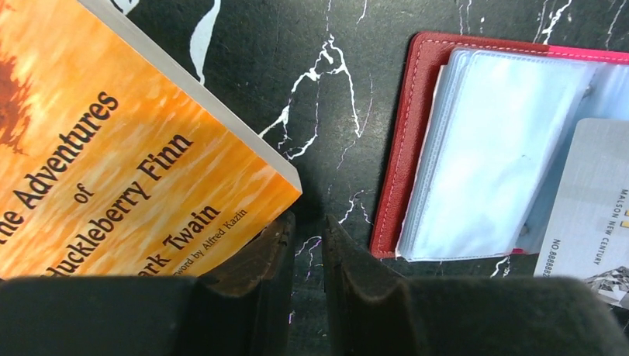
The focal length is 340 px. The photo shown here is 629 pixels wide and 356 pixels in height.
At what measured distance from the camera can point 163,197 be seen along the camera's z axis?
0.119 m

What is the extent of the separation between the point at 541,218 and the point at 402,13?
0.121m

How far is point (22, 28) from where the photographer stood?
0.091 m

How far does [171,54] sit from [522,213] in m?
0.168

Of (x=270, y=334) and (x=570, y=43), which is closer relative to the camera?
(x=270, y=334)

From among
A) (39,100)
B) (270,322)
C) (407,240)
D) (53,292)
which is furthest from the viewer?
(407,240)

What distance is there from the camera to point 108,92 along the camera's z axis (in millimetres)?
101

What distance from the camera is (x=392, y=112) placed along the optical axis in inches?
5.51

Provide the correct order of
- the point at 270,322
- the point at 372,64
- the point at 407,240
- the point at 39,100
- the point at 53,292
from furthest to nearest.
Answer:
1. the point at 407,240
2. the point at 372,64
3. the point at 39,100
4. the point at 270,322
5. the point at 53,292

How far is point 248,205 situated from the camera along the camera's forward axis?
0.124 m

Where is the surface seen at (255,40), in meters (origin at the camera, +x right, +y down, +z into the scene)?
(-0.021, -0.049, 0.120)

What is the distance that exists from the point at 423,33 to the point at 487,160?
59mm

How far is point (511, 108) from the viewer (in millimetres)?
133

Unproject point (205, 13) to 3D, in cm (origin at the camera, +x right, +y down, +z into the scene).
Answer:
(-3.7, -5.6, 11.4)

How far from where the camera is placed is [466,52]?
4.78 inches

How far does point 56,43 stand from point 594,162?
19.6cm

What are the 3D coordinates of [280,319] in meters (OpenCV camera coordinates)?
(-0.010, 0.041, 0.097)

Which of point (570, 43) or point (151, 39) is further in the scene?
point (570, 43)

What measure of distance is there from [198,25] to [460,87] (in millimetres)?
97

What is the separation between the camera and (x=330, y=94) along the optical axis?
5.23 inches

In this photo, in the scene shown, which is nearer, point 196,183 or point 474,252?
point 196,183

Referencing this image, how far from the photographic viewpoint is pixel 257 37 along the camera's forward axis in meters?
0.120
